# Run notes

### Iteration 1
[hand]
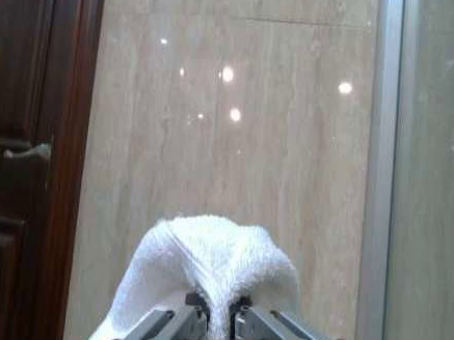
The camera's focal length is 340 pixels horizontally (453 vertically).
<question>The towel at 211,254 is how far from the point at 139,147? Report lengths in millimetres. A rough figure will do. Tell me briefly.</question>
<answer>Somewhere around 459 millimeters.</answer>

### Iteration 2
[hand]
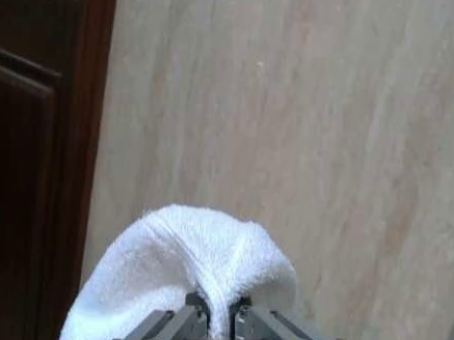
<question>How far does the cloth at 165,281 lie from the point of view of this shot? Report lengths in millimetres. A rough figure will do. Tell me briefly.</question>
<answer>About 221 millimeters from the camera.</answer>
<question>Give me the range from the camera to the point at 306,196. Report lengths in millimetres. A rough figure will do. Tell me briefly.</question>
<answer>436 millimeters from the camera.</answer>
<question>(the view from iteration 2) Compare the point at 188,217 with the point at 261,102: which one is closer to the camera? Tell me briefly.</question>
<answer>The point at 188,217.</answer>
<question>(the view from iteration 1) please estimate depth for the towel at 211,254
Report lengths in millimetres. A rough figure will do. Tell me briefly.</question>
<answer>Close to 203 millimeters.</answer>

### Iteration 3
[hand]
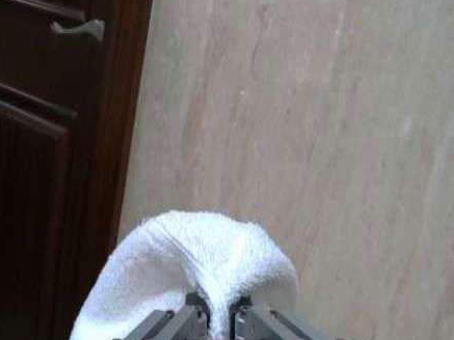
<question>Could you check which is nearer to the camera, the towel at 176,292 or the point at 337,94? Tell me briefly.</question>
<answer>Closer: the towel at 176,292</answer>
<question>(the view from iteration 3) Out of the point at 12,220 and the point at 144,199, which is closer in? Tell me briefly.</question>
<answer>the point at 144,199</answer>

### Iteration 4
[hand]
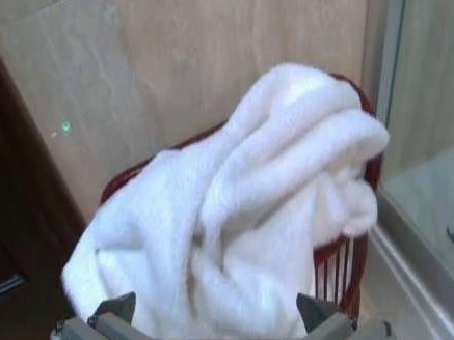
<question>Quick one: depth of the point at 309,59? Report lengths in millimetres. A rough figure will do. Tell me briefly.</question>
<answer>553 millimeters.</answer>

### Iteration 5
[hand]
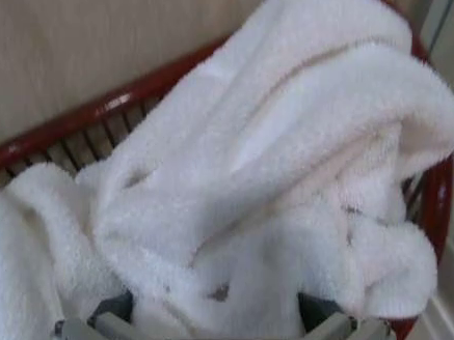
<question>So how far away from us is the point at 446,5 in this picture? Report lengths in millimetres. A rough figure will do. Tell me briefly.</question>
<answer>Estimated at 352 millimeters.</answer>
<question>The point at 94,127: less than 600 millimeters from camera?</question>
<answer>yes</answer>
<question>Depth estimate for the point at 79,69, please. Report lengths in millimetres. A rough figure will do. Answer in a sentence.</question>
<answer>Its depth is about 288 millimeters.</answer>

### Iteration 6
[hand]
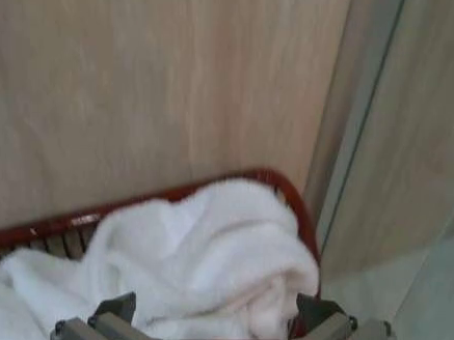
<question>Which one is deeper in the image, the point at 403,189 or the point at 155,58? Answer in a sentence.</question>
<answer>The point at 403,189 is further.</answer>
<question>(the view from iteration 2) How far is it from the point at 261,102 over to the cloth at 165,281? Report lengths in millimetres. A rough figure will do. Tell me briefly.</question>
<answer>268 millimeters or so.</answer>
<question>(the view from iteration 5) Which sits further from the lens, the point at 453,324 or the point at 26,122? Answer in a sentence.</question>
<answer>That's the point at 453,324.</answer>
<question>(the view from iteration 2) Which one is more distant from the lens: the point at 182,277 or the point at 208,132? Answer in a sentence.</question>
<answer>It would be the point at 208,132.</answer>
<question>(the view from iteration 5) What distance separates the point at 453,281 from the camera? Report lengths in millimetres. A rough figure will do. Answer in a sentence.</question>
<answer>I'd say 438 millimeters.</answer>
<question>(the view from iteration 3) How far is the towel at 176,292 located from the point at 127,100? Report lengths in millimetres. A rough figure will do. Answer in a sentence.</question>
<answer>They're about 300 millimeters apart.</answer>
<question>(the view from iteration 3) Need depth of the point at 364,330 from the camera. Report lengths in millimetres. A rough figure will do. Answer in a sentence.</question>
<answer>The camera is 414 millimeters from the point at 364,330.</answer>
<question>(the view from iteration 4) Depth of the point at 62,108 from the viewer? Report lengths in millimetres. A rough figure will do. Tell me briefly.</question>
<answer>Estimated at 441 millimeters.</answer>
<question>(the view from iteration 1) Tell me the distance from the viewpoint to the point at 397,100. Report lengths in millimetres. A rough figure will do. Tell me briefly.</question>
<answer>Looks like 567 millimeters.</answer>
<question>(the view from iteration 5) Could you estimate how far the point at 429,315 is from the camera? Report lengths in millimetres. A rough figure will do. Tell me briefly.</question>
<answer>Roughly 456 millimeters.</answer>
